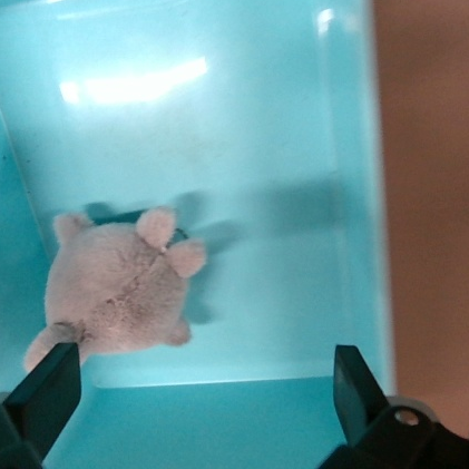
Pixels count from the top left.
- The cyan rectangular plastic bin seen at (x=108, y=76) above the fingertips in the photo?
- yes
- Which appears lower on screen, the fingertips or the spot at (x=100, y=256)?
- the fingertips
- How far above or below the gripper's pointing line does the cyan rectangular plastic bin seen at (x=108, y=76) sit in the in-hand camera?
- up: 14 centimeters
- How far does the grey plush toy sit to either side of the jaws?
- left: 6 centimeters
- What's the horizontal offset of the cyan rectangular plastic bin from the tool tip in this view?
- left: 7 centimeters
